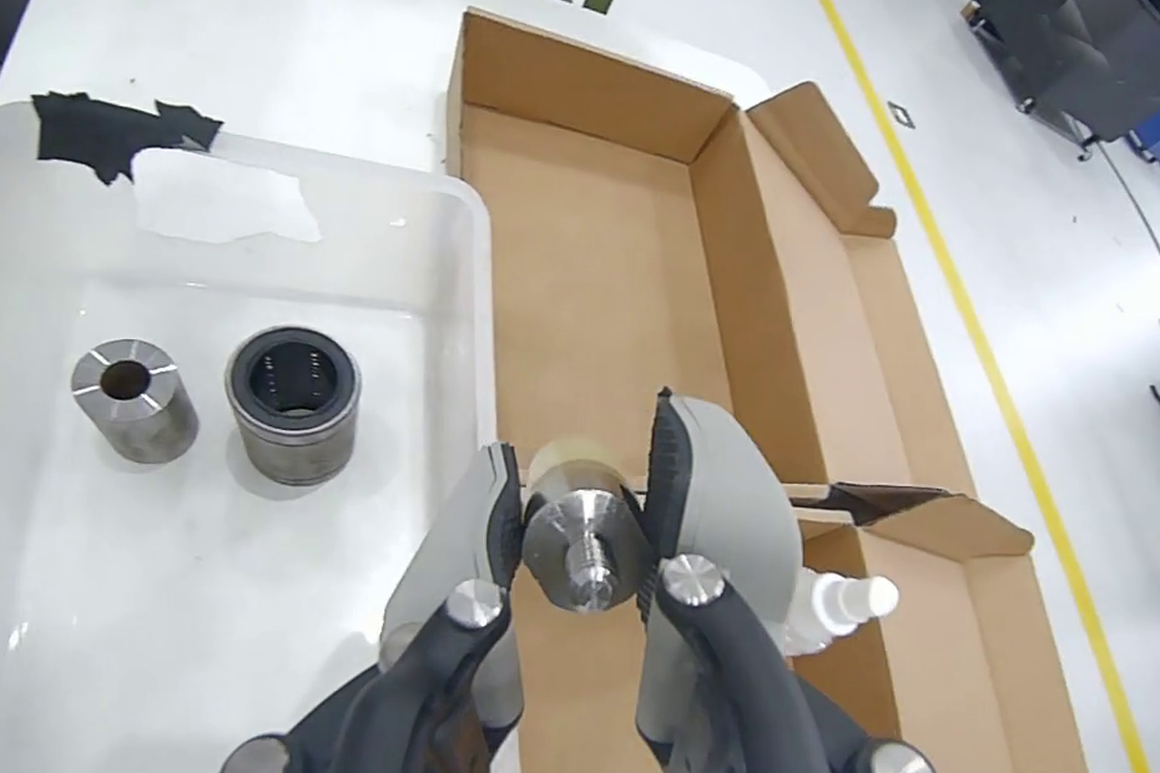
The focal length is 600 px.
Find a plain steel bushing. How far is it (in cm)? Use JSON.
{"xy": [136, 403], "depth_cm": 23.8}
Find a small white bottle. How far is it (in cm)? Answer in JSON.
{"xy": [843, 601], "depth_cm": 24.3}
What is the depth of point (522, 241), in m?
0.404
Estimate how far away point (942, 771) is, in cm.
32.6
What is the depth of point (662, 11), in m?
1.749
